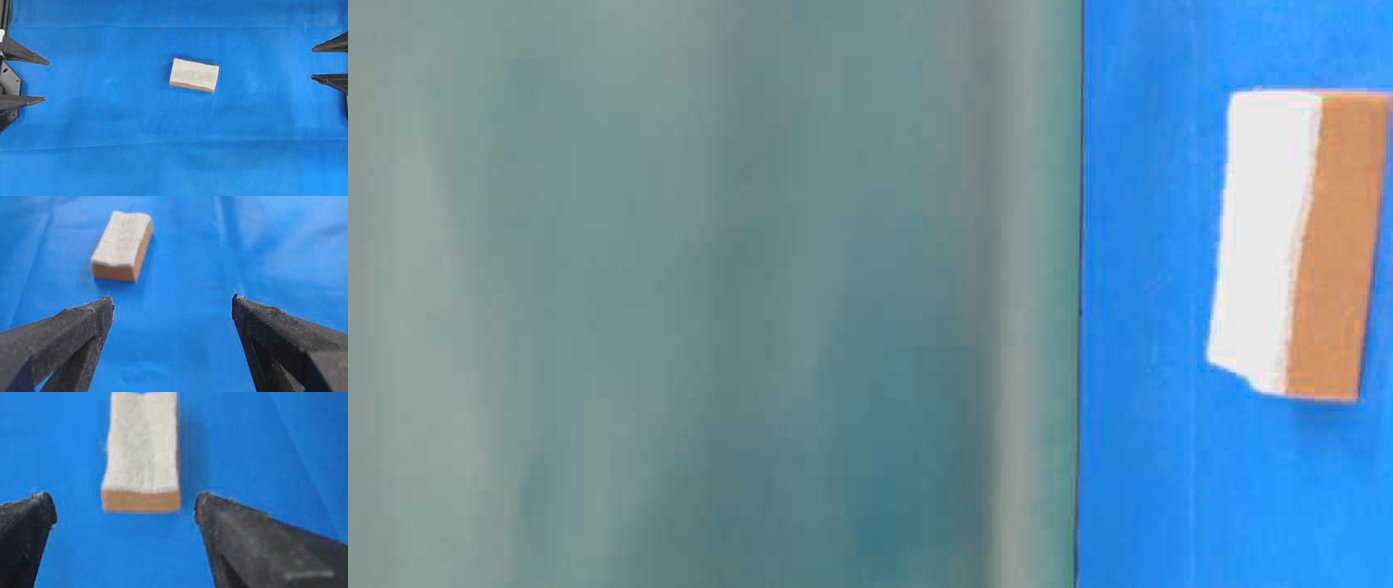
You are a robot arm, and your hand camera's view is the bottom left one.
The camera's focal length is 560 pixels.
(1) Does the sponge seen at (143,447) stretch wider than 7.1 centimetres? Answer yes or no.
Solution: No.
